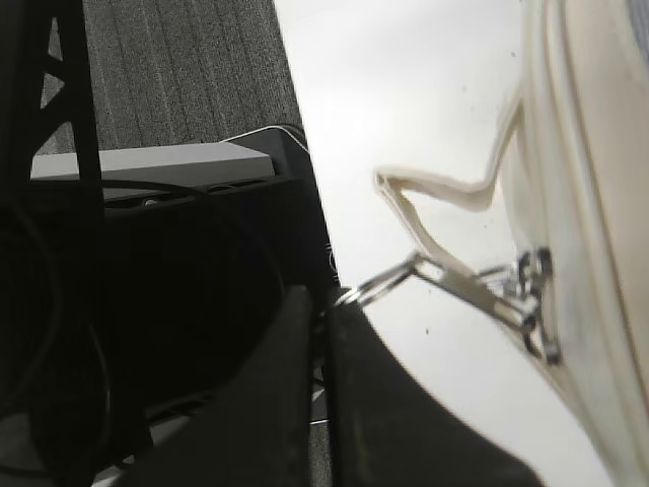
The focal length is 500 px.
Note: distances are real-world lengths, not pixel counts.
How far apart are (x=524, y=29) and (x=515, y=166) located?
0.062 meters

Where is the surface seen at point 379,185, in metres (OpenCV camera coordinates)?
(0.026, -0.020, 0.246)

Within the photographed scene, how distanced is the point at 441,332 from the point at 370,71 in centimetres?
13.2

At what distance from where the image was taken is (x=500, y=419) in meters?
0.225

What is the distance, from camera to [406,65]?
243 millimetres

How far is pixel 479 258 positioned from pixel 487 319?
28 millimetres

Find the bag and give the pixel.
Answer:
(598, 183)

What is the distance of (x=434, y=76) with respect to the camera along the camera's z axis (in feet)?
0.783

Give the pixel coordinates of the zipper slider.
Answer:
(527, 292)

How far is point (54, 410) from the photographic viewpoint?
0.333 meters

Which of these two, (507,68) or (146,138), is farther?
(146,138)

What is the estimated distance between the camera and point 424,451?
6.0cm

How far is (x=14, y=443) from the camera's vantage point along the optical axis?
1.025 ft

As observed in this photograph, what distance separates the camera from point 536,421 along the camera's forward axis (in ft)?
0.725

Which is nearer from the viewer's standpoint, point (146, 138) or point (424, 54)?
point (424, 54)

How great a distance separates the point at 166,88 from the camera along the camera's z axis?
1193mm

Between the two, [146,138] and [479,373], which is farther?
[146,138]

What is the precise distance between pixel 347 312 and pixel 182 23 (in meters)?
1.226

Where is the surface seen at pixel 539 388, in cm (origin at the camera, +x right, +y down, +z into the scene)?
(9.4, 7.2, 22.1)
